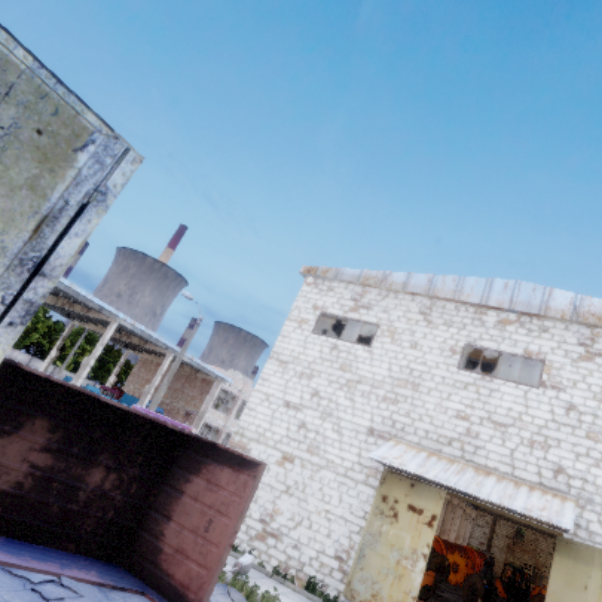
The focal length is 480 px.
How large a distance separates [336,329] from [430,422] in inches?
357

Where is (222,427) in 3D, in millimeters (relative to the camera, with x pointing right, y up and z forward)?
(-7309, -12401, 49164)

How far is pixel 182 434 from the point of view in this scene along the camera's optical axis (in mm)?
12209

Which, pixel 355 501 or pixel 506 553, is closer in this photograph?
pixel 355 501

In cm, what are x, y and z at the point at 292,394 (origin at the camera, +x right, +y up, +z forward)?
(-20, -372, 1944)

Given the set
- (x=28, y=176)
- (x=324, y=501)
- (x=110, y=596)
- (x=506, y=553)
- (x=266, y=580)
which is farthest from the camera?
(x=506, y=553)

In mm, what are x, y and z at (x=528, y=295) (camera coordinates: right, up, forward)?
(8419, 202, 16498)

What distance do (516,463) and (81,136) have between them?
52.7 ft

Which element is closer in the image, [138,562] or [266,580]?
[138,562]

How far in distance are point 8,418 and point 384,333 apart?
40.6 feet

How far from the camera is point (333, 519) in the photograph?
16.4 metres

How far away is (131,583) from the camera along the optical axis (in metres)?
10.5

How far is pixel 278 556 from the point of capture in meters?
16.7

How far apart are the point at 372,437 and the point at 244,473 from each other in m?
7.48

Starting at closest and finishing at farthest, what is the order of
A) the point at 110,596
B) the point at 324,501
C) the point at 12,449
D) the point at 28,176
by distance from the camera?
the point at 28,176
the point at 110,596
the point at 12,449
the point at 324,501

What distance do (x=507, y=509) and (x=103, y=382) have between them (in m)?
65.7

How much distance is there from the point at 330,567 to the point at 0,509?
9759mm

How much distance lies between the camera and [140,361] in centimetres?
5269

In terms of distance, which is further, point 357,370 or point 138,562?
point 357,370

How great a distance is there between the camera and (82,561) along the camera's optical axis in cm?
1076

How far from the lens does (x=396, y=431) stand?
16.8m

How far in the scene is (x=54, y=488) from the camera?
10.9m

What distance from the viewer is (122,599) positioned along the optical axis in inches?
388
